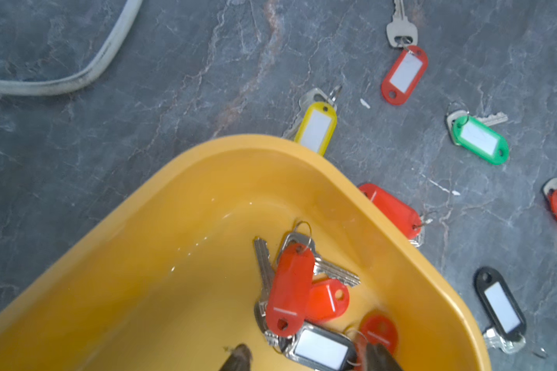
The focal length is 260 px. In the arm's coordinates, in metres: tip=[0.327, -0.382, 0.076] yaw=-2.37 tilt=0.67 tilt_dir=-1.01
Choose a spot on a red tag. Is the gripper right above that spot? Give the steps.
Red tag: pixel (406, 218)
Where the gripper would land: (293, 321)
Offset right in the image ≈ 0.078 m
Offset up in the image ≈ 0.057 m
Image right, in the arm's axes = (cos(yaw), sin(yaw)) = (cos(-2.37), sin(-2.37)) = (-0.717, -0.697)
Image up, in the arm's axes = (-sin(yaw), cos(yaw)) = (0.697, -0.717)
Move = offset right × image right + offset up × image up = 0.078 × (-0.717, -0.697) + 0.057 × (0.697, -0.717) = (-0.016, -0.095) m
Target = tip + move = (0.327, -0.382) + (-0.016, -0.095) = (0.311, -0.477) m
Length of the move = √((-0.016)² + (-0.095)²) = 0.096 m
Lined up (within 0.02 m)? 0.096 ≥ 0.02, so no
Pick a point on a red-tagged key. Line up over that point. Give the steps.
Red-tagged key: pixel (408, 69)
Where the gripper would land: (293, 321)
Offset right in the image ≈ 0.087 m
Offset up in the image ≈ 0.162 m
Image right, in the arm's axes = (cos(yaw), sin(yaw)) = (cos(-2.37), sin(-2.37)) = (-0.717, -0.697)
Image up, in the arm's axes = (-sin(yaw), cos(yaw)) = (0.697, -0.717)
Move = offset right × image right + offset up × image up = 0.087 × (-0.717, -0.697) + 0.162 × (0.697, -0.717) = (0.051, -0.177) m
Target = tip + move = (0.327, -0.382) + (0.051, -0.177) = (0.378, -0.559) m
Length of the move = √(0.051² + (-0.177)²) = 0.184 m
Lined up to begin with (within 0.02 m)? 0.184 ≥ 0.02, so no
